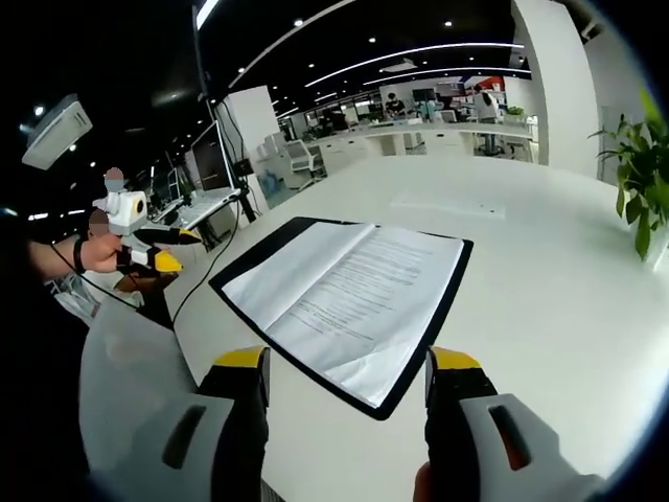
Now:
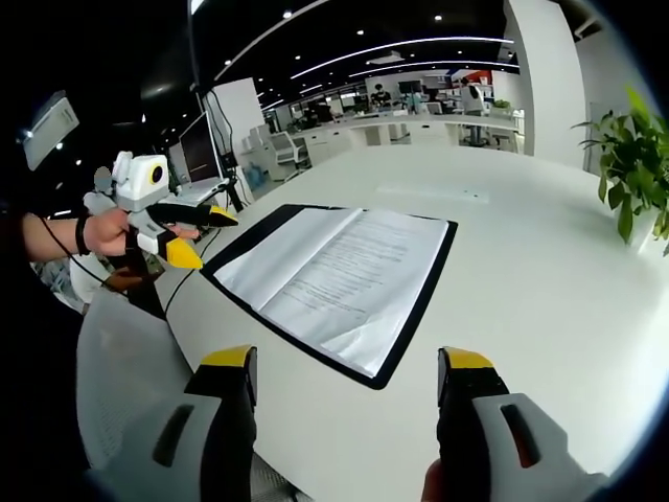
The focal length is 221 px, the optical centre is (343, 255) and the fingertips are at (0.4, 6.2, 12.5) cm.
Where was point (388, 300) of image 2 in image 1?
[398, 327]
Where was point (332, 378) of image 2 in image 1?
[337, 406]
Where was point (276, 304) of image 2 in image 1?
[282, 325]
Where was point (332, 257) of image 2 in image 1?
[342, 278]
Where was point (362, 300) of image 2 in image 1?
[370, 326]
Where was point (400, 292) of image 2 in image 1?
[411, 319]
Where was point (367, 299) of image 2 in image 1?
[375, 326]
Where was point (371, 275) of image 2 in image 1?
[381, 299]
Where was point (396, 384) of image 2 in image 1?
[400, 415]
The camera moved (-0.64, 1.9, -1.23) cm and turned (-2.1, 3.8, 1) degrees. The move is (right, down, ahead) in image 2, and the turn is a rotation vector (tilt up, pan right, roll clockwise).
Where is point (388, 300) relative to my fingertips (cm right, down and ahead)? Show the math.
Same point in image 1: (398, 327)
Lens distortion: too large to triangulate
Estimated depth ≈ 25.9 cm
Right of the camera ≈ 5.5 cm
Down from the camera ≈ 5.4 cm
Offset = (right, down, depth) − fingertips = (5.5, 5.4, 25.9) − (0.4, 6.2, 12.5) = (5.1, -0.8, 13.4) cm
Would closing now pinch that exact spot? no
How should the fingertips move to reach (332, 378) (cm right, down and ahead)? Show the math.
Same point in image 1: (337, 406)
Lens distortion: too large to triangulate
Estimated depth ≈ 20.5 cm
Right of the camera ≈ -1.1 cm
Down from the camera ≈ 12.8 cm
Offset = (right, down, depth) − fingertips = (-1.1, 12.8, 20.5) − (0.4, 6.2, 12.5) = (-1.5, 6.6, 8.0) cm
Would closing now pinch that exact spot? no
